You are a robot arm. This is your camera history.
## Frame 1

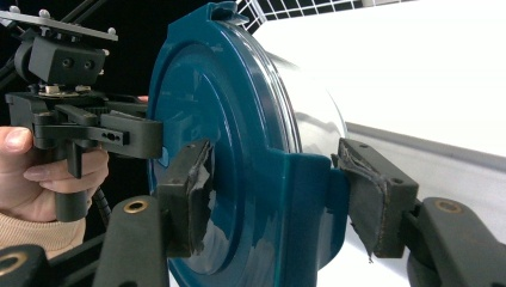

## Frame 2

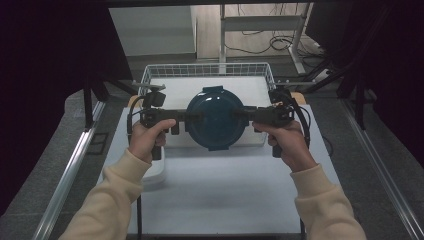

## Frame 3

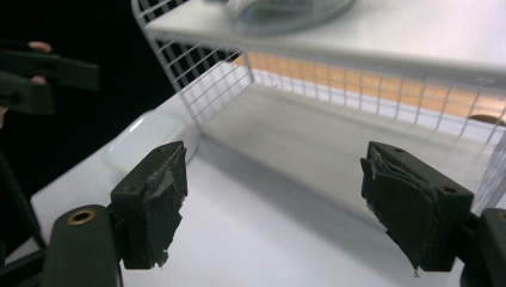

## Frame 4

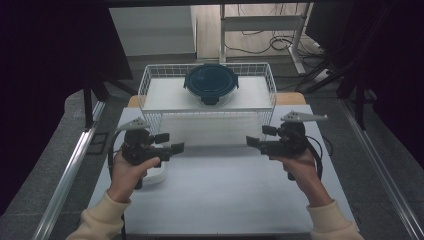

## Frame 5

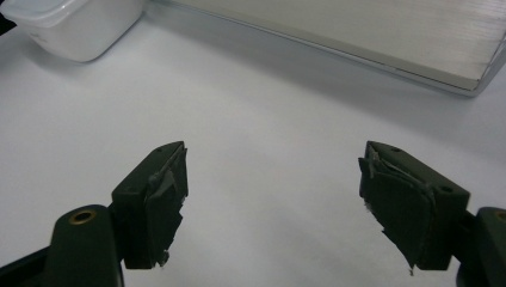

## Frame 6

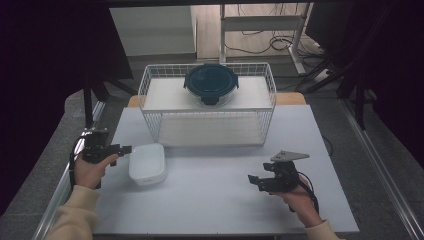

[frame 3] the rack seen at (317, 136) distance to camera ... 37.0 cm
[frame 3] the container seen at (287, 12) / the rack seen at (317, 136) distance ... 19.0 cm
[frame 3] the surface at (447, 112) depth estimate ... 34.7 cm
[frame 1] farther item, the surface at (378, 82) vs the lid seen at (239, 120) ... the surface at (378, 82)
